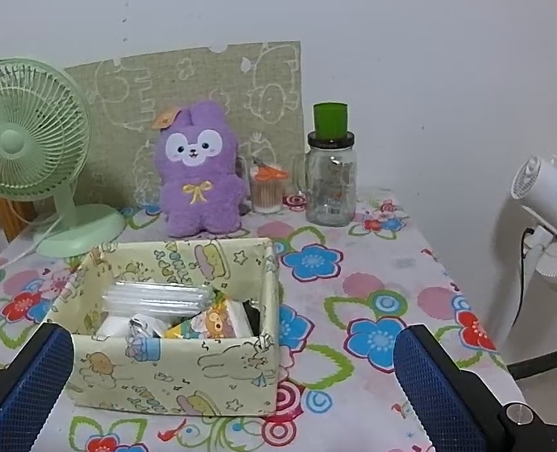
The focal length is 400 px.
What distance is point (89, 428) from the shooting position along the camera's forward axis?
0.30 metres

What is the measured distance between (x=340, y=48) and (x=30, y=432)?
0.68 metres

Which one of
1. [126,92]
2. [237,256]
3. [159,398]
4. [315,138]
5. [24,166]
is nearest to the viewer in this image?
[159,398]

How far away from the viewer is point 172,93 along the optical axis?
0.65 metres

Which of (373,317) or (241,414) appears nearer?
(241,414)

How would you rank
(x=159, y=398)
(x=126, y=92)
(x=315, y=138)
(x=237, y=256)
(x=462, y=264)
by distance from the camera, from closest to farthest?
(x=159, y=398) < (x=237, y=256) < (x=315, y=138) < (x=126, y=92) < (x=462, y=264)

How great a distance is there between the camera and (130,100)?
0.65 meters

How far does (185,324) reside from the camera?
0.33 metres

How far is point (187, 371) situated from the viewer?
0.28 metres

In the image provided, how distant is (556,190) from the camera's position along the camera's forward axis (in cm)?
58.6

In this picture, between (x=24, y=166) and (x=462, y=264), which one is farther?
(x=462, y=264)

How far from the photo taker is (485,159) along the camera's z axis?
74.1 centimetres

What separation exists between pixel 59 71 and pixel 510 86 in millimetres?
796

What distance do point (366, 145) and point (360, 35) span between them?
0.20m

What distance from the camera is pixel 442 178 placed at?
75.3 centimetres

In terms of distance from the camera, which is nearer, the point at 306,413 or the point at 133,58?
the point at 306,413

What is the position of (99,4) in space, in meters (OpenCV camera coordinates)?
(-0.299, -0.383, 0.561)

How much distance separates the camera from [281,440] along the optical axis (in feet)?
0.97

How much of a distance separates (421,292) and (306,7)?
18.90 inches

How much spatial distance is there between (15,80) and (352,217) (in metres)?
0.54

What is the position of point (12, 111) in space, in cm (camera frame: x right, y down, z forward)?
(-34.4, -15.0, 42.4)

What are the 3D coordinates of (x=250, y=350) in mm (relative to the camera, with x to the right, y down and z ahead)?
(-18, 89, 275)

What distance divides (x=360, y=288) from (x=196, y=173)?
296mm
